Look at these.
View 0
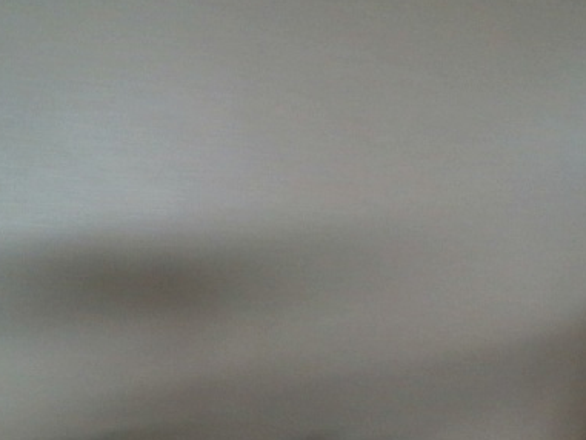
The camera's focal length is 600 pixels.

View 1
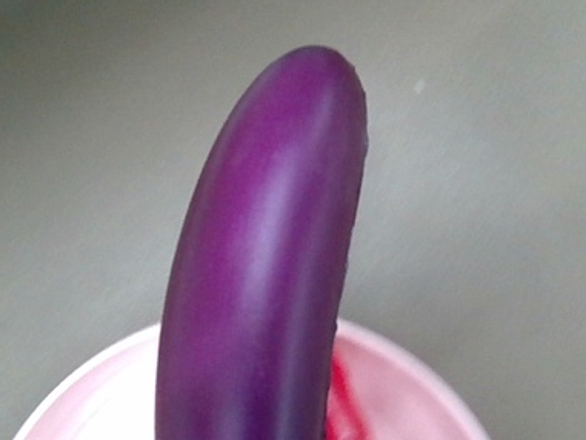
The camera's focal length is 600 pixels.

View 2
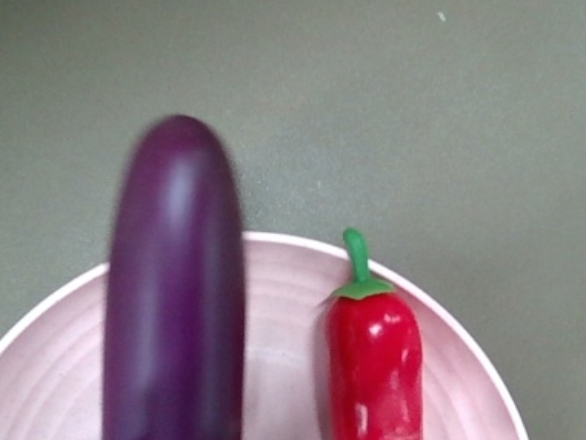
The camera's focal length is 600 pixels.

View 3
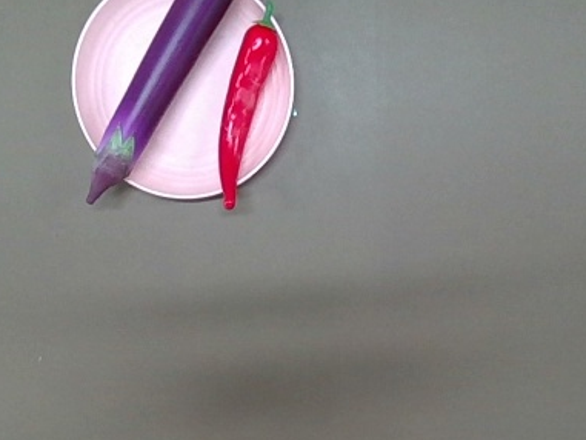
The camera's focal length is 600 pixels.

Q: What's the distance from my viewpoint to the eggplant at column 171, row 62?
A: ~51.6 cm
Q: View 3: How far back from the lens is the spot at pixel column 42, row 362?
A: ~58.3 cm
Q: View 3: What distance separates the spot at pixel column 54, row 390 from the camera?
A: ~58.5 cm
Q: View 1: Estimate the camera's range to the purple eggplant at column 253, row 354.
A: ~9.8 cm
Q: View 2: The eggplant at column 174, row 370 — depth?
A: ~15.8 cm
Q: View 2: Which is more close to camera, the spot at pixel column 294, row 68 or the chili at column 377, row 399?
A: the chili at column 377, row 399
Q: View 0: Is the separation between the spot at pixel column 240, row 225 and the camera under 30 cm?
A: yes
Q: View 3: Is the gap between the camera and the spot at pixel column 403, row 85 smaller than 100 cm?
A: yes
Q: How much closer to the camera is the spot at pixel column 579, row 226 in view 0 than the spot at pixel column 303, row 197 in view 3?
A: 32.2 cm
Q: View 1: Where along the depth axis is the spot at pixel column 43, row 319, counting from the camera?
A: ~23.1 cm
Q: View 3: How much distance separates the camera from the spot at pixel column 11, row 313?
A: ~58.0 cm
